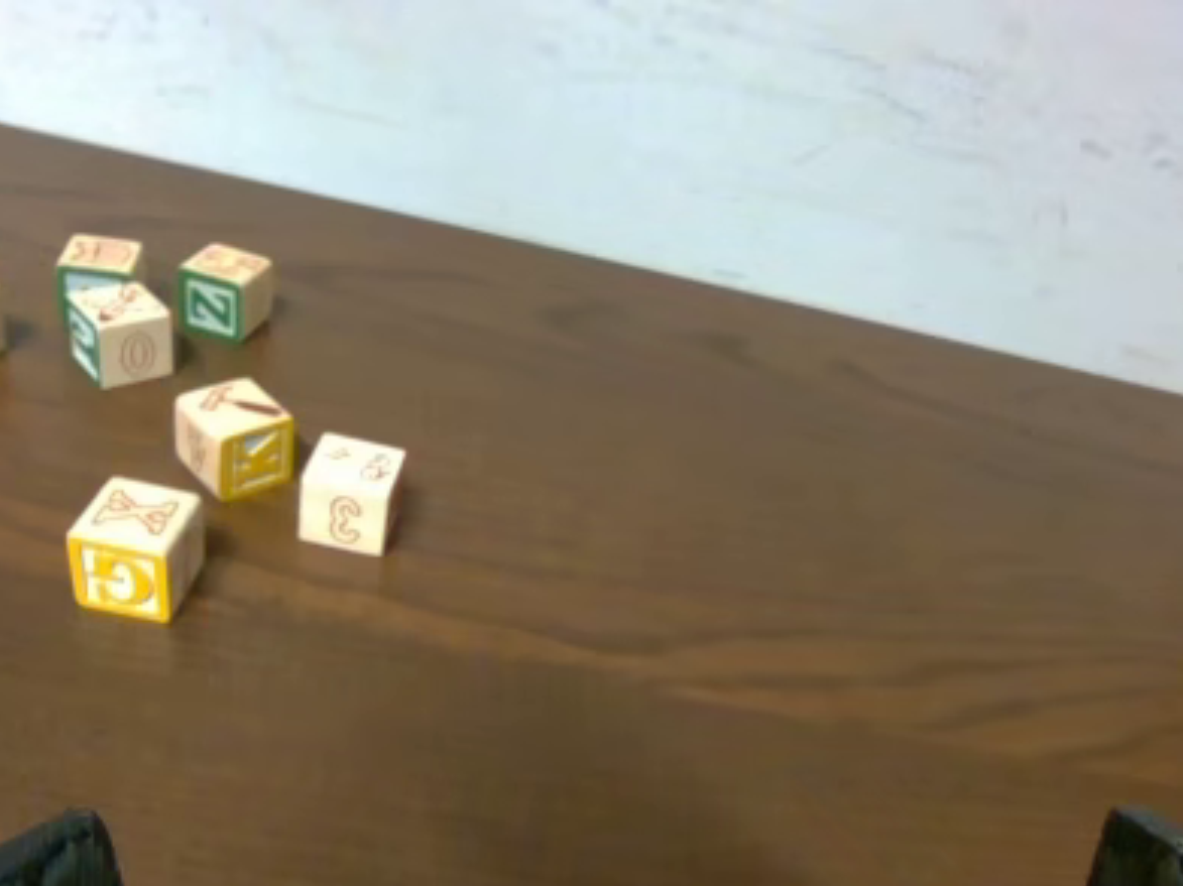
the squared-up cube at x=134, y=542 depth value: 0.29 m.
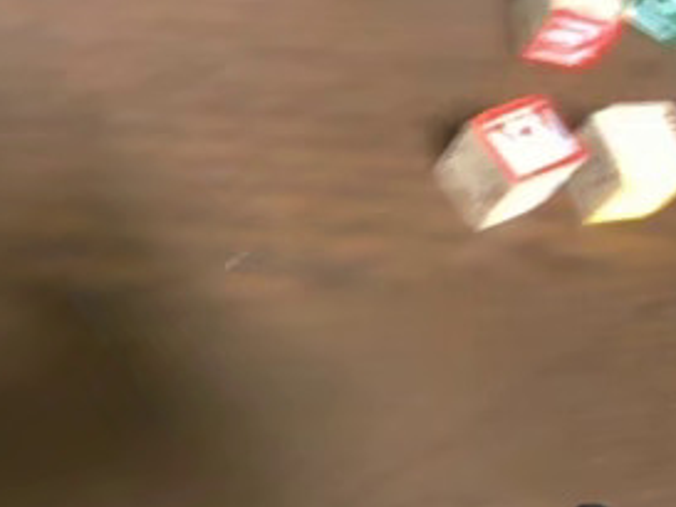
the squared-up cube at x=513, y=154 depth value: 0.27 m.
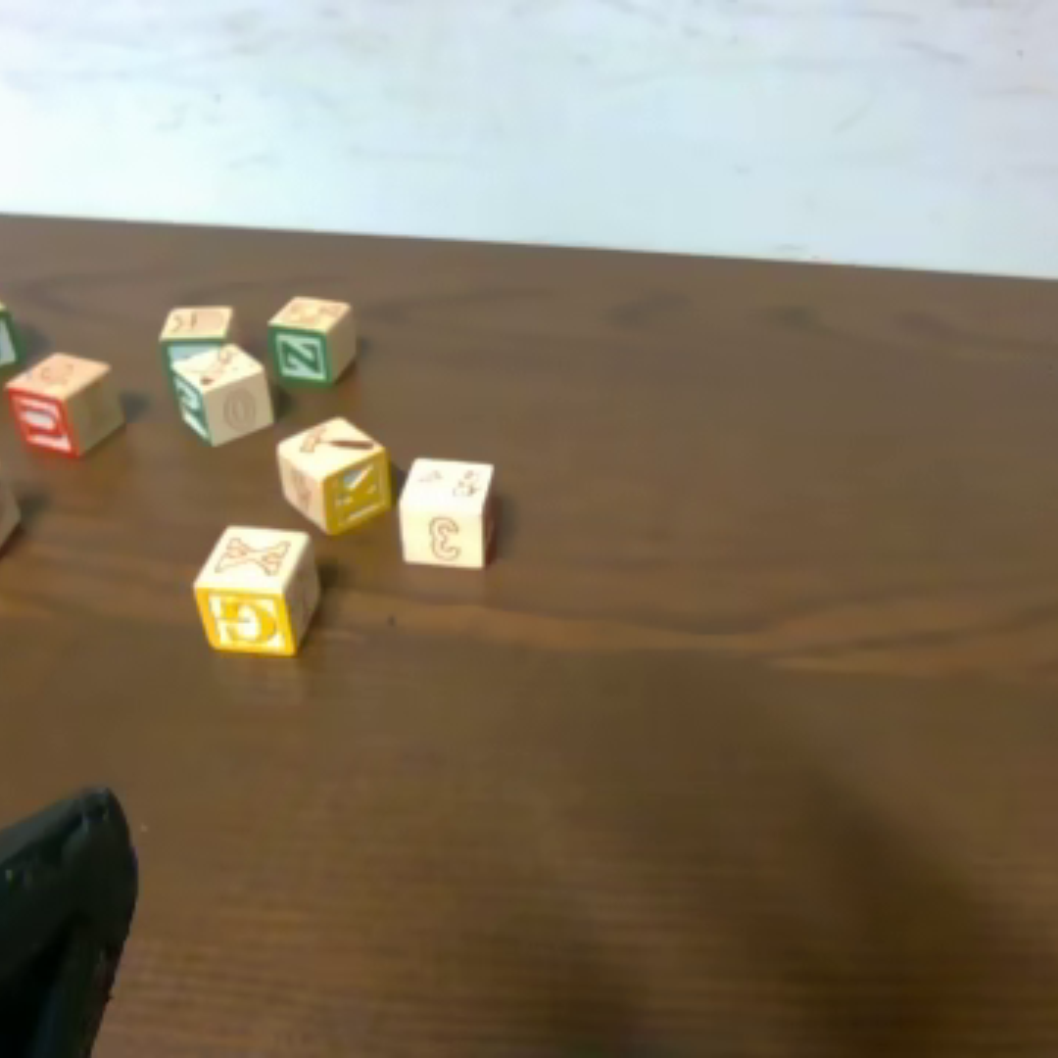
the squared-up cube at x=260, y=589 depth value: 0.30 m.
